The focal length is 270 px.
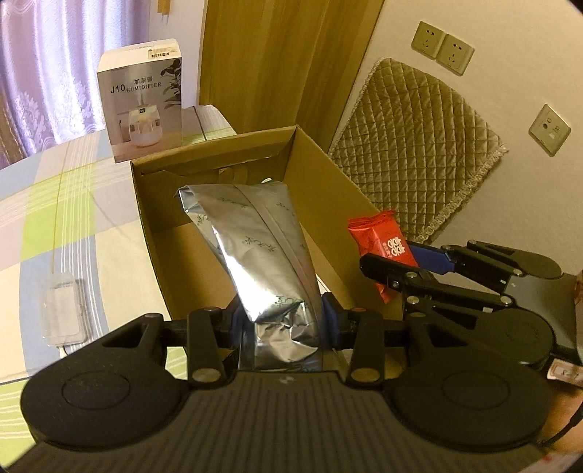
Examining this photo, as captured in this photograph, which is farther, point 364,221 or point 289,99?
point 289,99

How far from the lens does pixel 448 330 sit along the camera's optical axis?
7.7cm

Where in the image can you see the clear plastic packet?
[64, 313]

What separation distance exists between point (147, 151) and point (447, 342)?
493 mm

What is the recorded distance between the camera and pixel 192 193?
0.124m

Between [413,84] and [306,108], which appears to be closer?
[413,84]

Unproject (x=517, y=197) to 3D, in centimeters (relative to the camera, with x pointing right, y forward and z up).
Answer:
(55.1, 47.1, 8.5)

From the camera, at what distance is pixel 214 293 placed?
315 millimetres

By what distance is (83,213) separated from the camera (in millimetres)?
333

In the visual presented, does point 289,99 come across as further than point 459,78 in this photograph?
Yes

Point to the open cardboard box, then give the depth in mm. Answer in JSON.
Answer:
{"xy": [321, 197], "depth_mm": 343}

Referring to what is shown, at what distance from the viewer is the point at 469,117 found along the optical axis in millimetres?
469

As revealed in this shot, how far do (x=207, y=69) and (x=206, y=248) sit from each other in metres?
0.405

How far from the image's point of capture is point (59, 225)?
0.309m

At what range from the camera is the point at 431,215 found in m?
0.616

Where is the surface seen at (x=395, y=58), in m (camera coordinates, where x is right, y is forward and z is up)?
(0.307, 0.608, 0.491)

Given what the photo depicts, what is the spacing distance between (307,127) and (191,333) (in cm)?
83.6

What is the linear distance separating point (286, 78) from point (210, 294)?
1.895 feet

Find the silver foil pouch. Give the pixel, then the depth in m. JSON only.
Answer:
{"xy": [262, 247], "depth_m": 0.118}

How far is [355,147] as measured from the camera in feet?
2.507
